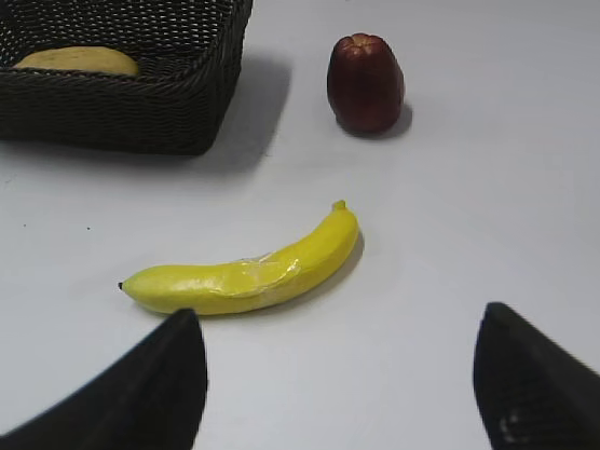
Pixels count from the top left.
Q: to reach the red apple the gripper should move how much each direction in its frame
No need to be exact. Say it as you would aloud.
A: Right twenty-seven millimetres; up eight millimetres; forward three hundred sixty-six millimetres.
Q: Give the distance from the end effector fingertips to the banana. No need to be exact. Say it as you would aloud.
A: Two hundred fifty-three millimetres.
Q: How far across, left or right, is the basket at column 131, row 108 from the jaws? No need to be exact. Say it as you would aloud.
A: Left one hundred sixty-three millimetres.
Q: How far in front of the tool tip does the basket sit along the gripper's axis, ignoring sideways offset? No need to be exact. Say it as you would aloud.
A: Three hundred thirty-seven millimetres.
